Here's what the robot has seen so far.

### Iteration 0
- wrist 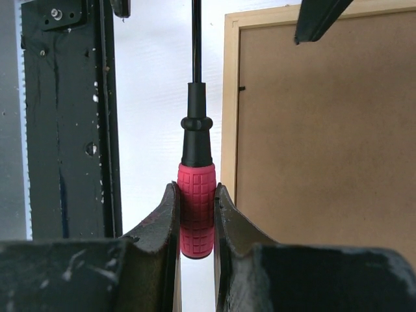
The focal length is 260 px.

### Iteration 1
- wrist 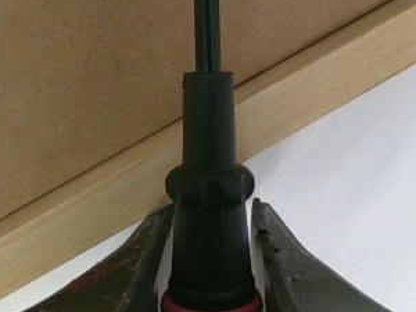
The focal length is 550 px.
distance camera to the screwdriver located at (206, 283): 3.8 inches.
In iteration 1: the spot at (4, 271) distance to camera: 5.9 inches.
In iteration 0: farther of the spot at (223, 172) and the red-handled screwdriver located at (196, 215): The spot at (223, 172).
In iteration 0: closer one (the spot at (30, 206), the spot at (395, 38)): The spot at (395, 38).
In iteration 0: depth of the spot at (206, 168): 5.2 inches.
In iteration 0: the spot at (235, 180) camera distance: 10.5 inches.
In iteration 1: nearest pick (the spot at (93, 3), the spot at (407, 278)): The spot at (93, 3).
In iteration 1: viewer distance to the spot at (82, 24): 5.1 inches.
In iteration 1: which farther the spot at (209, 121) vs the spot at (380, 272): The spot at (380, 272).
